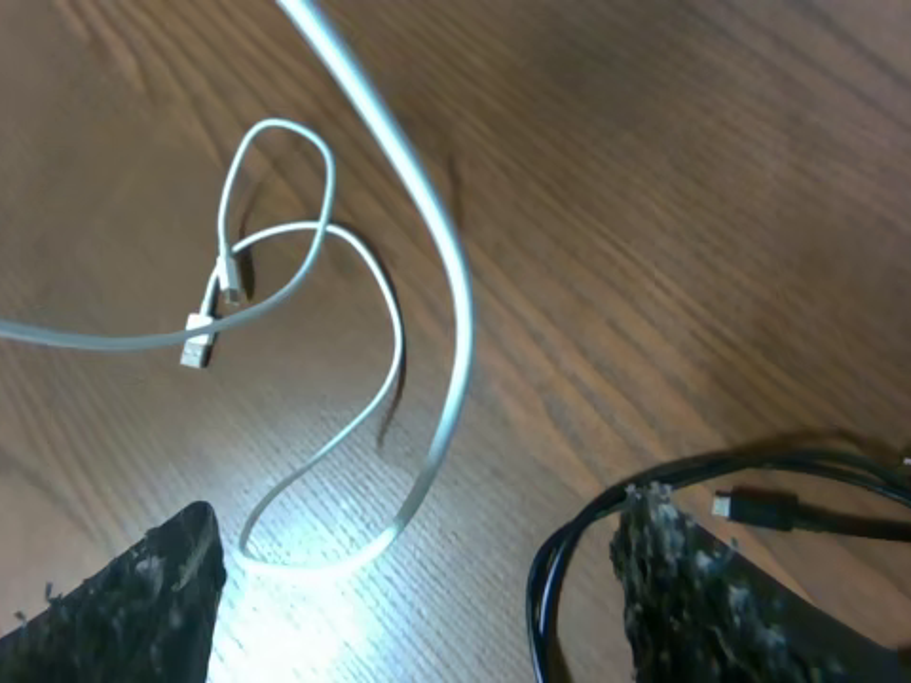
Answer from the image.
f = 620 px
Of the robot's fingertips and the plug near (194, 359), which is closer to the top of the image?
The plug near (194, 359).
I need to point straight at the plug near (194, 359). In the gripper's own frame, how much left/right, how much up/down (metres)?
Left: 0.108 m, down: 0.067 m.
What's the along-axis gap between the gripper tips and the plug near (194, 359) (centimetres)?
20.5 cm.
